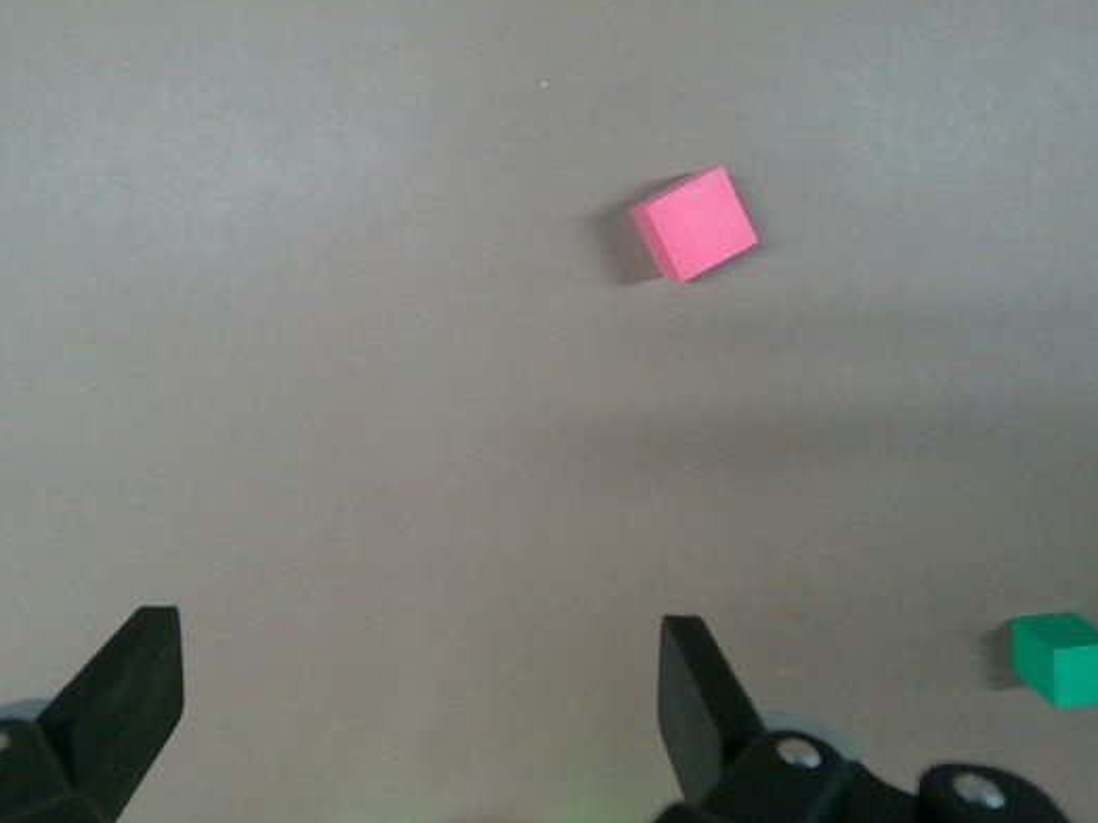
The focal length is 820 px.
[request] Tell me the width of the pink cube seen at (691,223) in the real world. Report lengths in inches. A rough figure will do.
[reply] 3 inches
[request] Depth estimate for the pink cube seen at (691,223), please. Report lengths in inches. A rough figure will do.
[reply] 22 inches
[request] I want to know how far the pink cube seen at (691,223) is from the green cube seen at (1065,658). Report lengths in inches. A rough figure will do.
[reply] 17 inches
